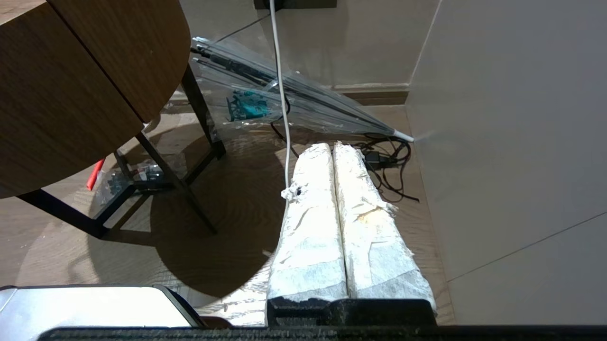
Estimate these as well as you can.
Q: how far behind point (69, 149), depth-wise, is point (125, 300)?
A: Point (125, 300) is farther by 0.126 m.
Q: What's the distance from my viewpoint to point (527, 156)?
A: 0.390 m.
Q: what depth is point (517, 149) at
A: It's about 0.408 m away.
